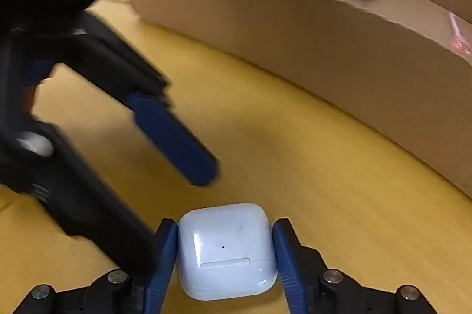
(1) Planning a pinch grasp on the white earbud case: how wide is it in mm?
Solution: 41 mm.
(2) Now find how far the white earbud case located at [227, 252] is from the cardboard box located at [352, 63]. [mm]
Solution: 119 mm.
